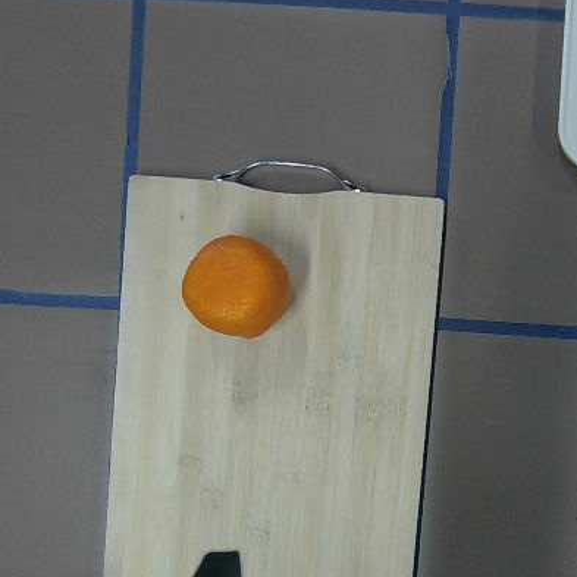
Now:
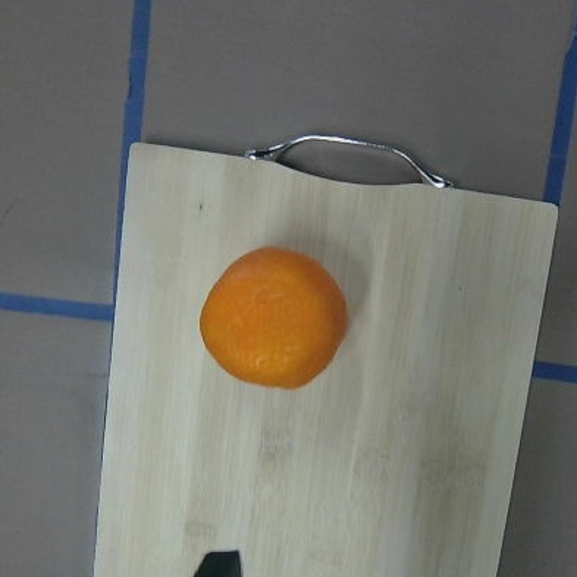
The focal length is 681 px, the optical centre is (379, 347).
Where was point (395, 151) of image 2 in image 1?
[323, 169]
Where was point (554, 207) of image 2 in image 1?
[440, 201]
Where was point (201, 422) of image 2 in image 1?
[188, 377]
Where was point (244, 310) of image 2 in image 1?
[212, 275]
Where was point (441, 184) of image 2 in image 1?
[357, 190]
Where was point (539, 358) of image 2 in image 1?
[441, 315]
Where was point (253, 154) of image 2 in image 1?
[219, 178]
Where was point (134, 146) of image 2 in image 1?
[132, 177]
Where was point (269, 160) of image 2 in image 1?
[230, 181]
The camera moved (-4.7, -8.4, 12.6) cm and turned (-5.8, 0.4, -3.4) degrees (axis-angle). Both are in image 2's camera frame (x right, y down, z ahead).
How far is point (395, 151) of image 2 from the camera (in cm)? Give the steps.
Match in image 1: (323, 169)
Lens distortion: small
Without the rotation = (323, 169) rotated by (5.8, -0.4, 3.4) degrees = (329, 90)
Parallax in x = 329 - 395 = -66 px
Pixels from centre = 329 - 379 = -50 px
Depth = (focal length * move right - pixels from centre * move ahead) / parallax = (681 * (-4.7) - (-50) * 12.6) / (-66) = (-3200.7 - (-630)) / (-66) = -2570.7 / (-66) = 38.9 cm
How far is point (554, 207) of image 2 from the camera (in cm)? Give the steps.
Match in image 1: (440, 201)
Lens distortion: small
Without the rotation = (440, 201) rotated by (5.8, -0.4, 3.4) degrees = (448, 131)
Parallax in x = 448 - 554 = -106 px
Pixels from centre = 448 - 379 = 69 px
Depth = (focal length * move right - pixels from centre * move ahead) / parallax = (681 * (-4.7) - 69 * 12.6) / (-106) = (-3200.7 - 869.4) / (-106) = -4070.1 / (-106) = 38.4 cm
